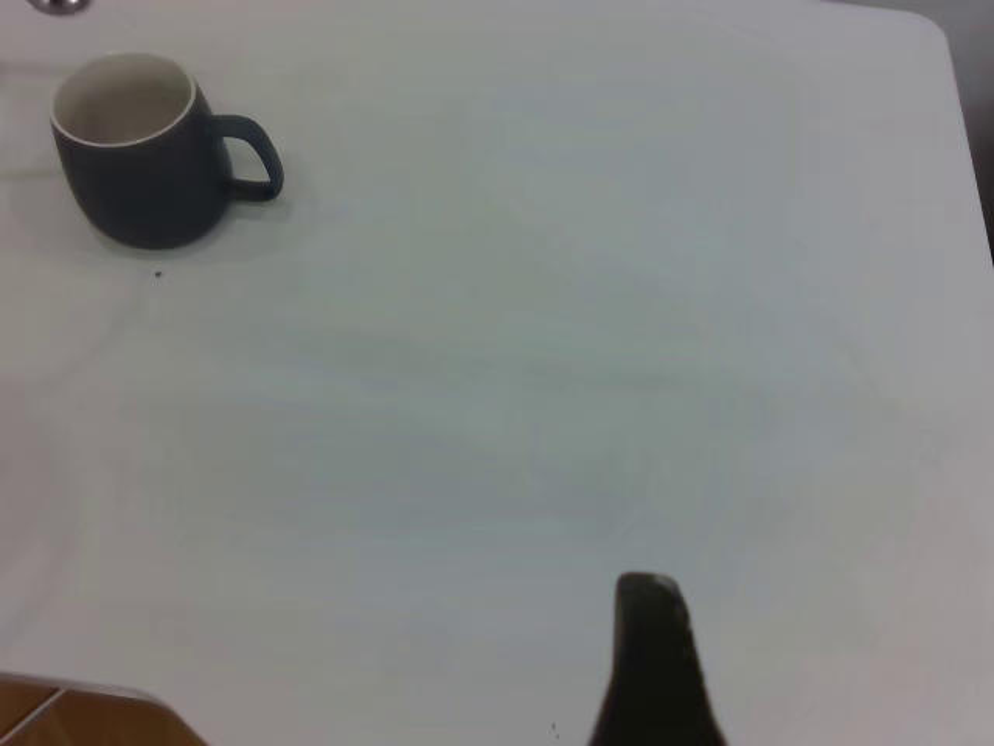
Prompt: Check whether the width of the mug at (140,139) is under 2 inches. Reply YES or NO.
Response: NO

